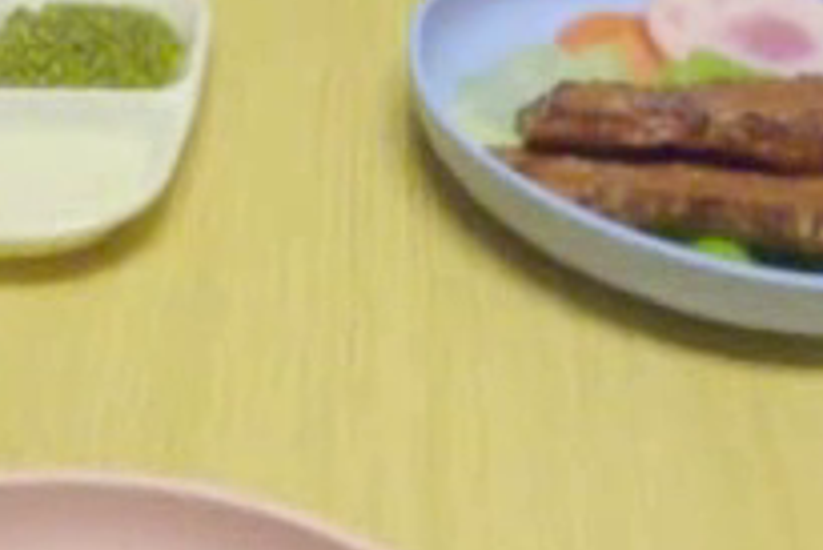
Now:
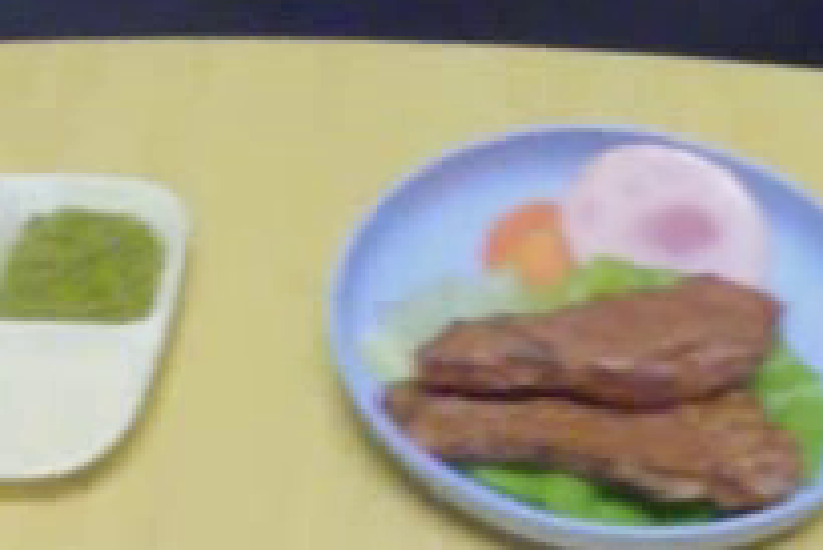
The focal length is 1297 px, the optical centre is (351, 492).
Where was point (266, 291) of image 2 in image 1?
[313, 73]
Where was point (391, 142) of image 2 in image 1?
out of view
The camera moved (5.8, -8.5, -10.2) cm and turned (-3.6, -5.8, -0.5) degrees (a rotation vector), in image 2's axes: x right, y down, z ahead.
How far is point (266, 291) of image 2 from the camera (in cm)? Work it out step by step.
In image 1: (313, 73)
Lens distortion: too large to triangulate
Depth by eye ~ 47.7 cm
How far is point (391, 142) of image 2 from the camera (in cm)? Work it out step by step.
In image 1: out of view, so can't triangulate
Depth by eye ~ 53.3 cm
